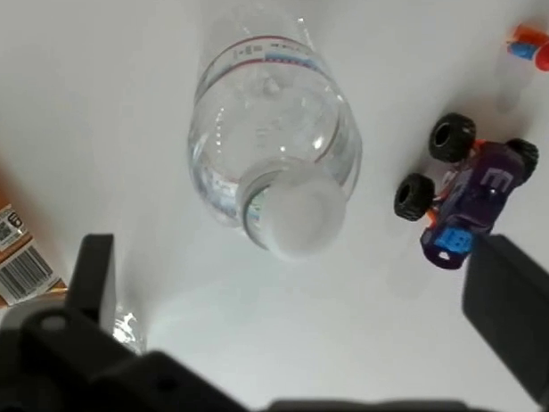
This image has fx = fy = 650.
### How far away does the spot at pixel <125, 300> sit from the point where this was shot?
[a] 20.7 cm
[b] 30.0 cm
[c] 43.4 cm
c

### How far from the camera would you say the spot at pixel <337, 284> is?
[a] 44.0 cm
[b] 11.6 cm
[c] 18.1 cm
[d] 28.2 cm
a

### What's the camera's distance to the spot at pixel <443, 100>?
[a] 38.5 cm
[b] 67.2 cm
a

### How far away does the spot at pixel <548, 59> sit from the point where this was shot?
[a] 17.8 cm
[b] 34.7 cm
b

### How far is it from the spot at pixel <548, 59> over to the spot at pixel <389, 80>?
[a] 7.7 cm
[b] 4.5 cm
a

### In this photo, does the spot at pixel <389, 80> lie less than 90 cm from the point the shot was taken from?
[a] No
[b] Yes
b

